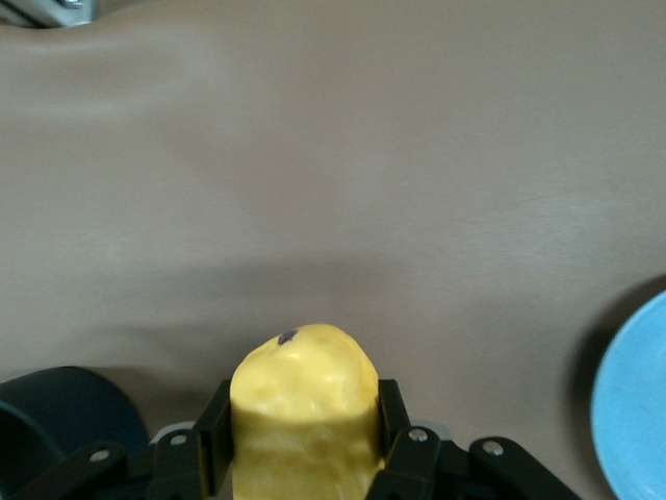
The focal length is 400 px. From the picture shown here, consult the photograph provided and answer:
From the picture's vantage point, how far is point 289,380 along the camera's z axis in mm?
133

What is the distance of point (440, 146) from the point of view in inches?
11.79

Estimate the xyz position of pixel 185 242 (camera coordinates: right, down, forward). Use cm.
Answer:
(-12.2, -0.8, 32.6)

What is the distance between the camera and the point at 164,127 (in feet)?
1.08

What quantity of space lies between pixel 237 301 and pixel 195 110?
0.520ft

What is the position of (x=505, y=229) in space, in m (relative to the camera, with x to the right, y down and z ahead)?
(0.124, -0.016, 0.293)

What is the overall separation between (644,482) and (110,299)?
413 mm

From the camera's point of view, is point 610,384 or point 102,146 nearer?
point 610,384

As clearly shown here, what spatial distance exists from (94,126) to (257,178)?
0.15 metres

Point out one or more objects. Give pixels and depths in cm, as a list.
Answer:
- pot (53, 417): 27.2 cm
- potato (301, 400): 13.0 cm

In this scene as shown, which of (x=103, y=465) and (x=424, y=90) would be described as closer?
(x=103, y=465)

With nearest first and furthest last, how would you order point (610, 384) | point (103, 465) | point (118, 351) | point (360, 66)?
point (103, 465) → point (610, 384) → point (360, 66) → point (118, 351)

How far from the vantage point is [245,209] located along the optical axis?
1.048 feet

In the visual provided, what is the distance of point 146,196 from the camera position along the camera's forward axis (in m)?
0.33

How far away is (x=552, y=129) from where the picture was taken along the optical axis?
0.946 ft

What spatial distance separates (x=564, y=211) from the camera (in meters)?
0.29

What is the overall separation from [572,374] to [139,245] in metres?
0.35

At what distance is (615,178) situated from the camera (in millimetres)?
282
